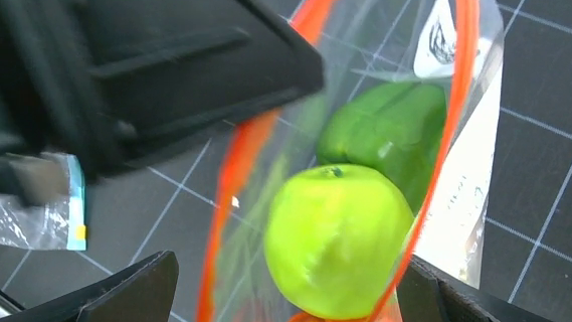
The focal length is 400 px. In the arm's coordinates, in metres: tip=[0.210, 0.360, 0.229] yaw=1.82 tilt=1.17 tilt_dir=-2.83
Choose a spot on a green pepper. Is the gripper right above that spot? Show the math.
Green pepper: pixel (384, 138)
Spot straight below the gripper: (320, 306)
Error right in the picture ~ 0.047 m
Error up in the picture ~ 0.078 m
Picture right, in the arm's axes = (cos(yaw), sin(yaw)) = (cos(1.82), sin(1.82)) = (-0.247, 0.969)
Picture up, in the arm's axes = (-sin(yaw), cos(yaw)) = (-0.969, -0.247)
Move = error right * picture right + error up * picture up = 0.047 * (-0.247, 0.969) + 0.078 * (-0.969, -0.247) = (-0.087, 0.026) m
New position = tip + move = (0.210, 0.360) + (-0.087, 0.026) = (0.123, 0.386) m
Length of the move = sqrt((-0.087)**2 + 0.026**2) = 0.091 m
Lined up (within 0.02 m)? 0.091 >= 0.02, so no
